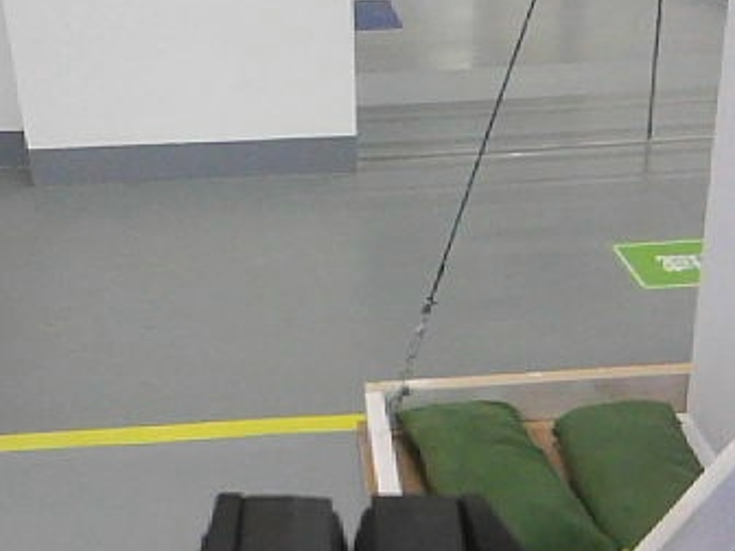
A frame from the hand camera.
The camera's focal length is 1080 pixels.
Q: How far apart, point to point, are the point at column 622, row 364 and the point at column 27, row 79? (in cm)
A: Somewhere around 189.5 cm.
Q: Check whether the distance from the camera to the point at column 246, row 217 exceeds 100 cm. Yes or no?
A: yes
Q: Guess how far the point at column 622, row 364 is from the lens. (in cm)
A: Roughly 207.4 cm.
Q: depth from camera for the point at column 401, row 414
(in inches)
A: About 69.7 in.
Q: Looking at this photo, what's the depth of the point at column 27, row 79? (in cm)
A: Maybe 305.0 cm.
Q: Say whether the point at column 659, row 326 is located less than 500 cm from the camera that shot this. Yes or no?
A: yes
